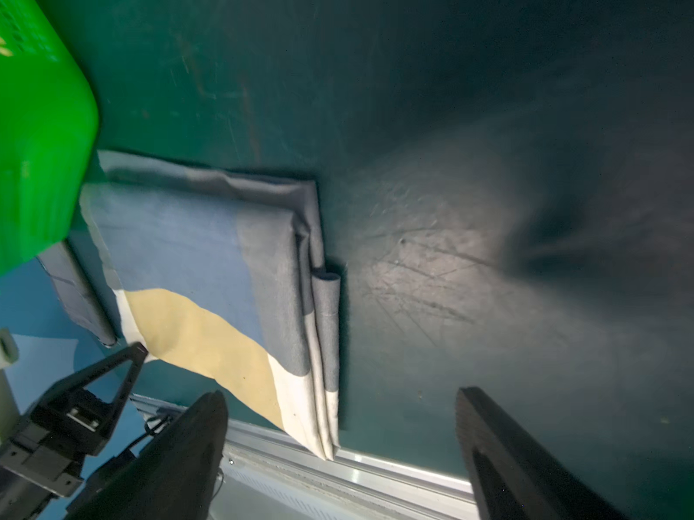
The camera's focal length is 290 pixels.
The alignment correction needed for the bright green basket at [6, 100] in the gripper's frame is 201 millimeters left and 86 millimeters up.
